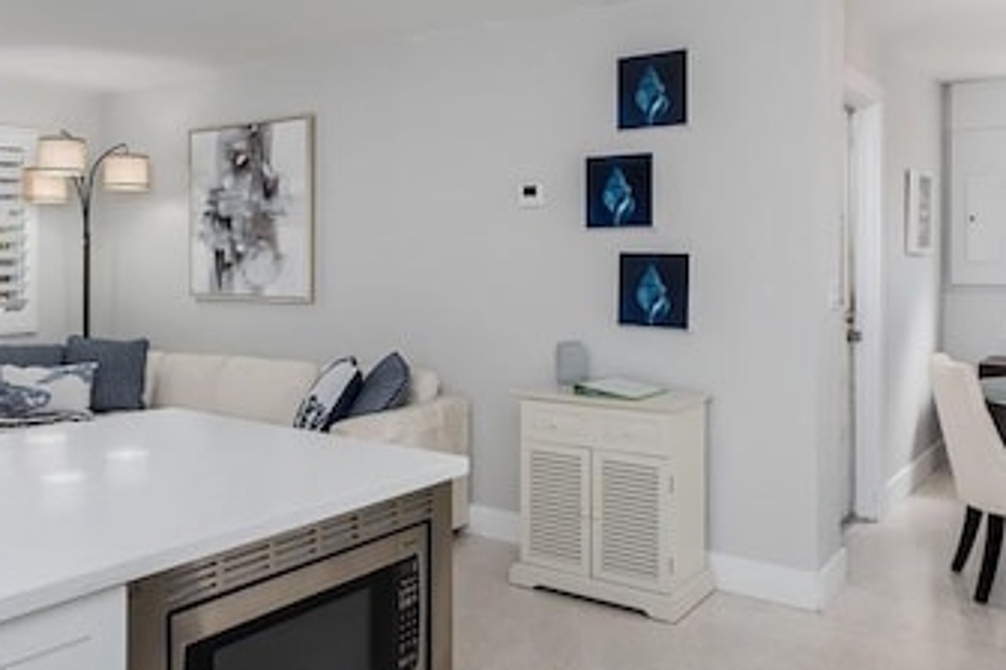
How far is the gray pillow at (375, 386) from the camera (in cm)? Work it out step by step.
Edge pixels: (339, 420), (406, 360)
Actual size ~ 40.9 cm
Size in the image = sqrt((406 - 339)**2 + (420 - 360)**2) = 90 px
Focal length ~ 1010 px
Distance from the camera = focal length * actual size / size in the image = 1010 * 40.9 / 90 = 459.0 cm
